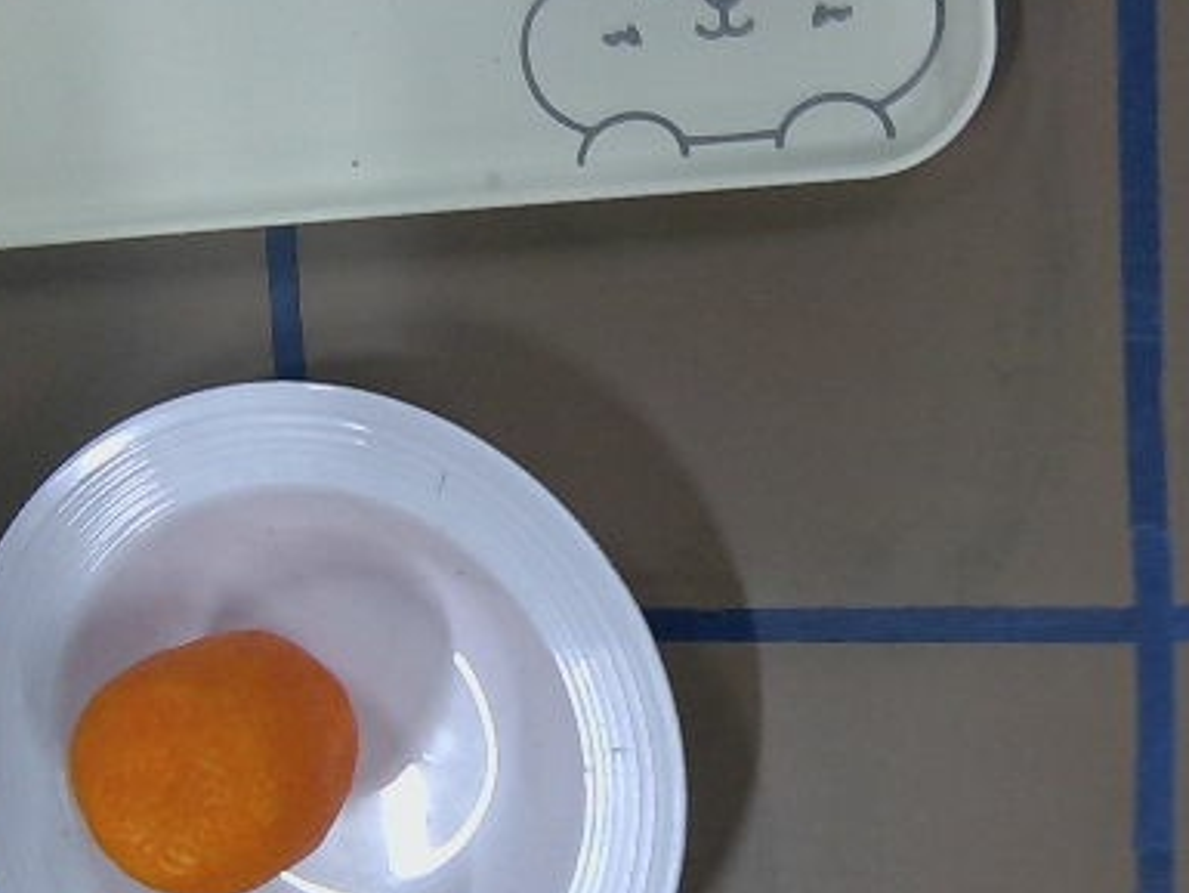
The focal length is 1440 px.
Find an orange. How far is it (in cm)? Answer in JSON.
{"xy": [220, 746], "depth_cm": 37.8}
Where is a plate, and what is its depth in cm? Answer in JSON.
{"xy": [486, 891], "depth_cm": 42.8}
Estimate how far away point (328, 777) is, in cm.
40.0
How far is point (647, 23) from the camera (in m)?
0.40
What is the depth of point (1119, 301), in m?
0.38
